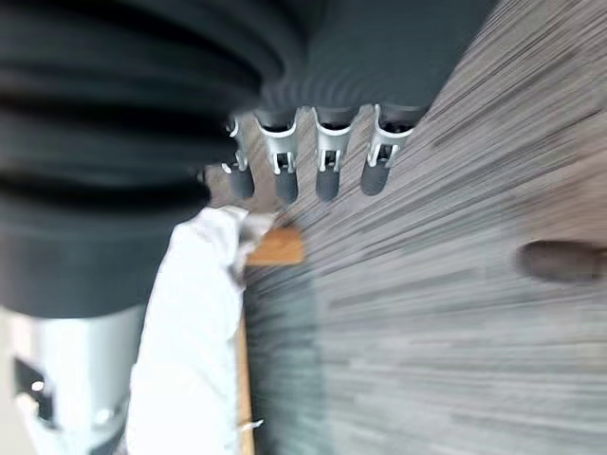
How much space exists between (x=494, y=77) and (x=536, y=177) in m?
0.22

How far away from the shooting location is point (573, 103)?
1.646ft

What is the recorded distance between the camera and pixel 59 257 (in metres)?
0.07

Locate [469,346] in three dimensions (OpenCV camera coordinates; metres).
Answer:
(0.397, 0.230, 0.661)

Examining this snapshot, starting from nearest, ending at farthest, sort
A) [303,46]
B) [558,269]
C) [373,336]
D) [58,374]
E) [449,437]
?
[303,46] → [58,374] → [558,269] → [449,437] → [373,336]

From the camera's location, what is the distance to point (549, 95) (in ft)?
1.74

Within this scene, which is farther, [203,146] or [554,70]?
[554,70]

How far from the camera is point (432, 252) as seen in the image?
2.387 feet

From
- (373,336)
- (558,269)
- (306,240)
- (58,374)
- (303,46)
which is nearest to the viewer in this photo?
(303,46)

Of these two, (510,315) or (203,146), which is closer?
(203,146)

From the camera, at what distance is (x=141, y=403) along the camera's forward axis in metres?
0.78

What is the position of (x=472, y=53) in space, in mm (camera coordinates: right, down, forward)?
(390, -401, 638)

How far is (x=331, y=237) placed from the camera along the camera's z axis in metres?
1.04

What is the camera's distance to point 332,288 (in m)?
1.03

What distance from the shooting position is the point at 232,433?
2.791 feet

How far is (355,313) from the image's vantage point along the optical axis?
0.94 m

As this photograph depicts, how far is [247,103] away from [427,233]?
0.76 metres

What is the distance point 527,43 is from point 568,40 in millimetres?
67

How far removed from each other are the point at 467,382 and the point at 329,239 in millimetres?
555

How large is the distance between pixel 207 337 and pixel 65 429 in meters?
0.73

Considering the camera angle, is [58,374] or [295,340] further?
[295,340]

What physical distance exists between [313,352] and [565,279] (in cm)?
79.9

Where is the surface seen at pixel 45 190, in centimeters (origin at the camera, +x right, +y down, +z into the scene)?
(-4.8, -1.0, 5.9)
